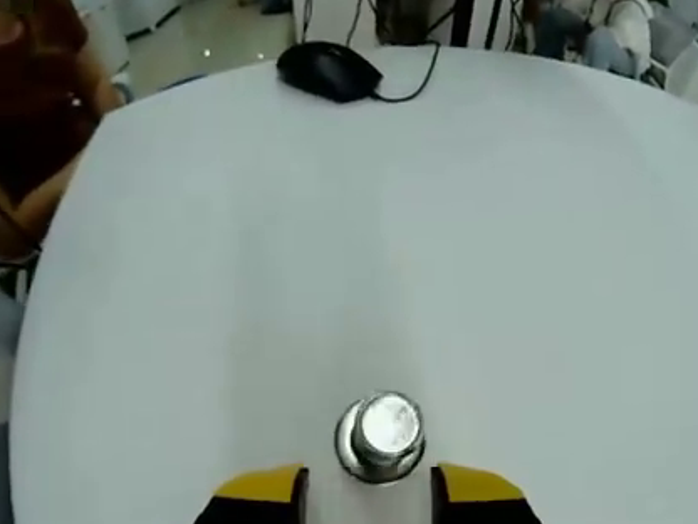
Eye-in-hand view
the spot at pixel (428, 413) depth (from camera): 14.6 centimetres
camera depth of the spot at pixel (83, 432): 14.2 centimetres
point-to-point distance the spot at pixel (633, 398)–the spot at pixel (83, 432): 31.0 centimetres
